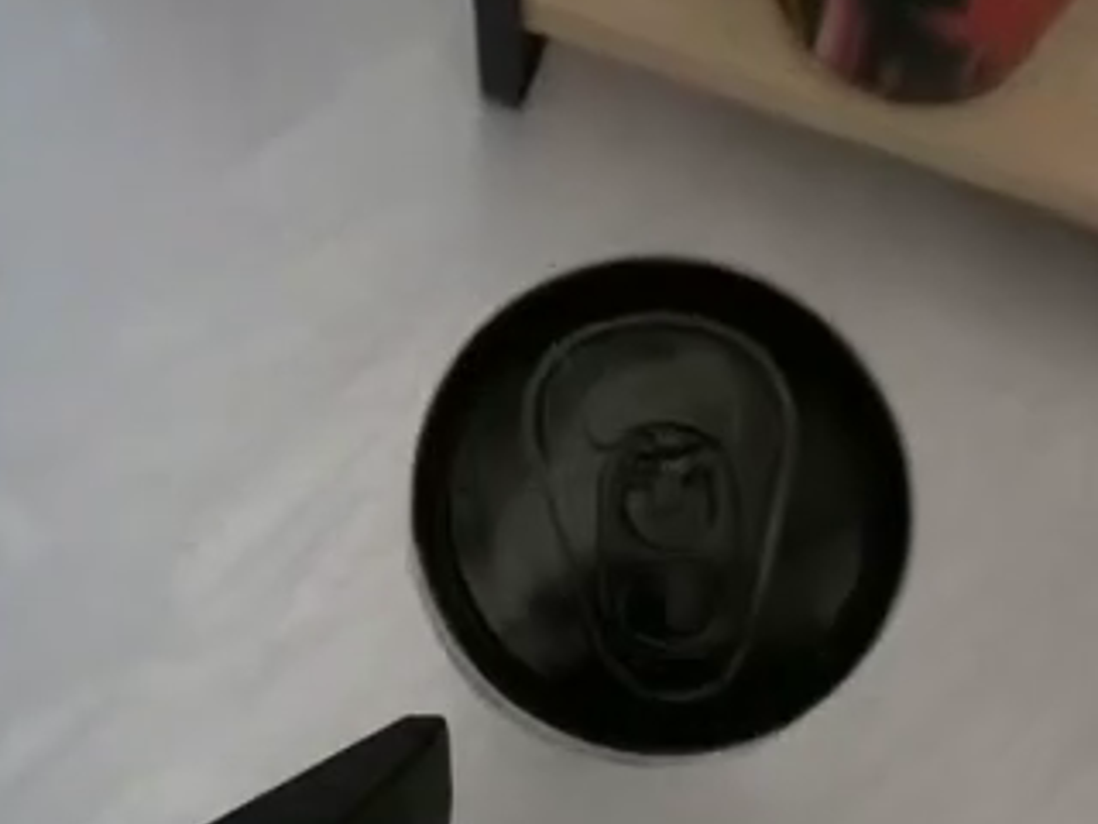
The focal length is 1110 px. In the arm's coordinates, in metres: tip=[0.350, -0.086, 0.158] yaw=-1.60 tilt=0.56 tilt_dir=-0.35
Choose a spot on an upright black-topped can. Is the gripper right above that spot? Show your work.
Upright black-topped can: at (663, 502)
Spot straight below the gripper: (768, 760)
Error right in the image: about -0.011 m
Error up in the image: about 0.026 m
Image right, in the arm's axes = (cos(yaw), sin(yaw)) = (cos(-1.60), sin(-1.60)) = (-0.029, -1.000)
Image up, in the arm's axes = (-sin(yaw), cos(yaw)) = (1.000, -0.029)
Move = error right * image right + error up * image up = -0.011 * (-0.029, -1.000) + 0.026 * (1.000, -0.029) = (0.026, 0.010) m
Target = tip + move = (0.350, -0.086) + (0.026, 0.010) = (0.376, -0.076) m
Distance to move = sqrt(0.026^2 + 0.010^2) = 0.028 m
Lined up (within 0.02 m)? 0.028 >= 0.02, so no
